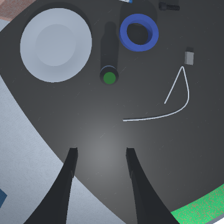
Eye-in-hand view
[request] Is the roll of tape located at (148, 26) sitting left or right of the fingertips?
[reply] right
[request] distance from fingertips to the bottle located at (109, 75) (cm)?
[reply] about 26.9 cm
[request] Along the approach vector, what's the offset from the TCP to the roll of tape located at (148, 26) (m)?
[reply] about 0.348 m
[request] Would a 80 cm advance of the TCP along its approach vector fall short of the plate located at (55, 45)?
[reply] no
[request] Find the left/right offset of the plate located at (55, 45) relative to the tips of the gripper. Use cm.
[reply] left by 14.8 cm
